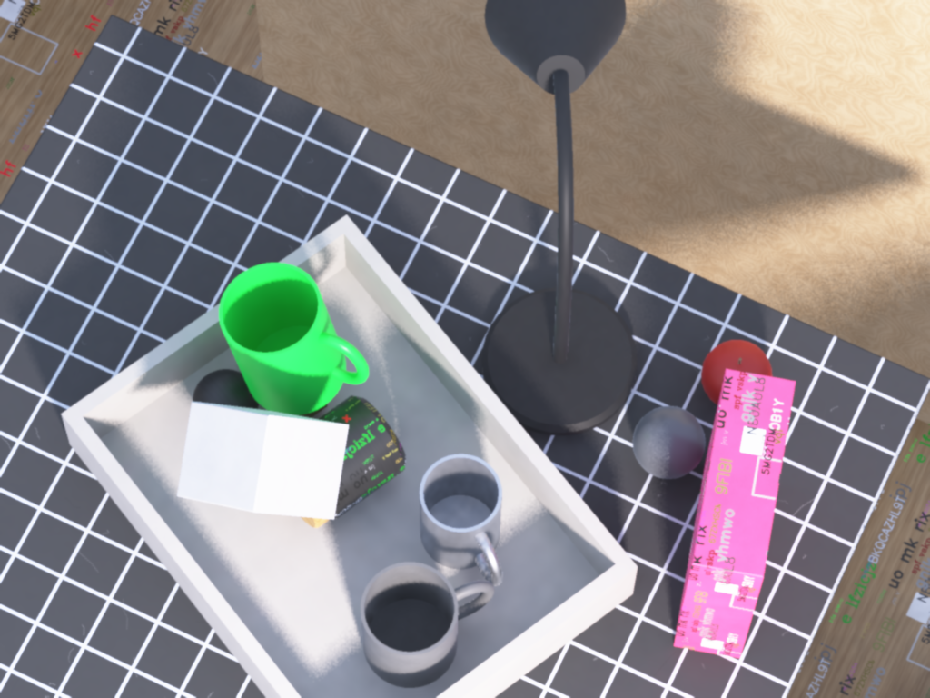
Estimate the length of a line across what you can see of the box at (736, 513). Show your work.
Real span ≈ 5.9 cm
Edges: (697, 507), (772, 520)
Apparent span = sqrt((772 - 697)^2 + (520 - 507)^2) = 76 px
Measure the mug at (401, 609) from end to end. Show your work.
Real span ≈ 8.7 cm
Edges: (366, 588), (457, 643)
Apparent span = sqrt((457 - 366)^2 + (643 - 588)^2) = 106 px
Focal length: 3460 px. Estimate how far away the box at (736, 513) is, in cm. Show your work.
Distance = focal length * real span / apparent span = 3460 * 5.9 / 76 = 268.6 cm
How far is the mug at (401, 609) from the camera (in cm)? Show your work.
Distance = focal length * real span / apparent span = 3460 * 8.7 / 106 = 284.0 cm
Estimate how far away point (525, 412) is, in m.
2.974
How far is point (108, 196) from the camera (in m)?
3.065
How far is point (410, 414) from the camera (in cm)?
298.8
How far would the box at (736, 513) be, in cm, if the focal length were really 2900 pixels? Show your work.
Distance = focal length * real span / apparent span = 2900 * 5.9 / 76 = 225.1 cm
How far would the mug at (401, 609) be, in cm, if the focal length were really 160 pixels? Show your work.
Distance = focal length * real span / apparent span = 160 * 8.7 / 106 = 13.1 cm
